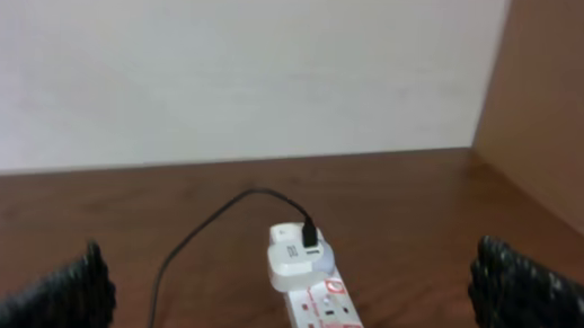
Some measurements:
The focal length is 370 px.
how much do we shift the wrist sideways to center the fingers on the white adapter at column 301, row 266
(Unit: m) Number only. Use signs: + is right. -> +0.016
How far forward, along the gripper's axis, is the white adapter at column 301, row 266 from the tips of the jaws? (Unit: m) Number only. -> 0.213
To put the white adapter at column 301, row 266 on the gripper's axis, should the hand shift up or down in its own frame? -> down
